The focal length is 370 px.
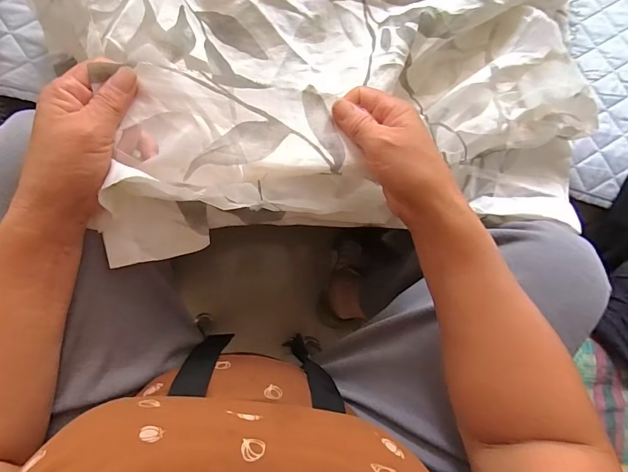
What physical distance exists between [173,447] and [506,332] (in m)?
0.245

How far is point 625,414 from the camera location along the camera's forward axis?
46.3 cm

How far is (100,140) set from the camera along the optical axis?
0.249 metres

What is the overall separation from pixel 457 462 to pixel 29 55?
0.588 m

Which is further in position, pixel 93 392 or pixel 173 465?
pixel 93 392

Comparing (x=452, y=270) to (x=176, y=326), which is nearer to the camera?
(x=452, y=270)

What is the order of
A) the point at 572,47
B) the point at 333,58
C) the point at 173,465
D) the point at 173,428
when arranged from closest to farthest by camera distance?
the point at 173,465, the point at 173,428, the point at 333,58, the point at 572,47

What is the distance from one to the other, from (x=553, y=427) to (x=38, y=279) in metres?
0.387

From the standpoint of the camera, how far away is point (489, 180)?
0.422m

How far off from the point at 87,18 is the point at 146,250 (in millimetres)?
223

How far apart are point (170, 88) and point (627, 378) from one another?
0.584 m

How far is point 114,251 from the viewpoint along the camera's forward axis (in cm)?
31.9

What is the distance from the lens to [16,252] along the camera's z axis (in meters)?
0.238

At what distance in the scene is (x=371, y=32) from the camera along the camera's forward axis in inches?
15.69

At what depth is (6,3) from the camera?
0.357m

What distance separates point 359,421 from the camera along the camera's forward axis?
28.5 centimetres

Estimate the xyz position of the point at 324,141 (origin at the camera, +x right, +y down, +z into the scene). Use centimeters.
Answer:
(0.7, -8.2, 31.0)

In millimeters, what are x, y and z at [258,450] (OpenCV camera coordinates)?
(-35, 129, 228)

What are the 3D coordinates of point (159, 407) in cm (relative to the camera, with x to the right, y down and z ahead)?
(-10.8, 11.7, 24.9)

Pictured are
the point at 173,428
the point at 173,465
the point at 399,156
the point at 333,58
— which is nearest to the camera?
the point at 173,465

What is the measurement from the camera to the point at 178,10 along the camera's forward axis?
1.088 feet

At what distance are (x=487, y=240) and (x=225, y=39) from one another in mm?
311
